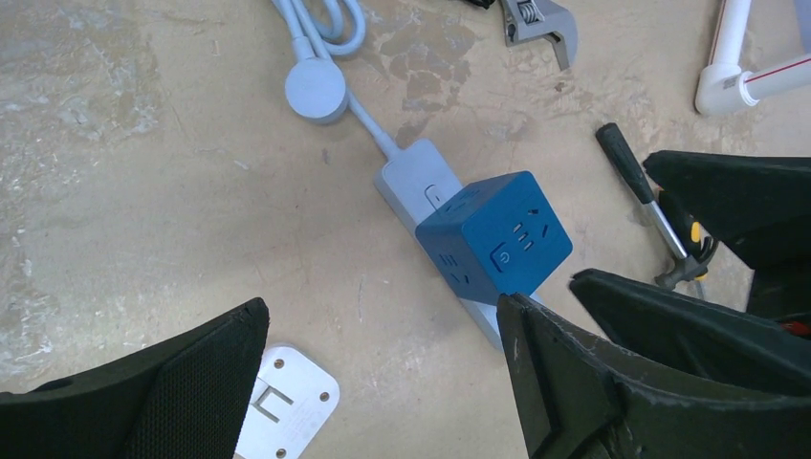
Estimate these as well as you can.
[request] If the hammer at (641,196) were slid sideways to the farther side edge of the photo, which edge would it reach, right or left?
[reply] left
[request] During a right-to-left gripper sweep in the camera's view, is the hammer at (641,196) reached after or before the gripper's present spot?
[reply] before
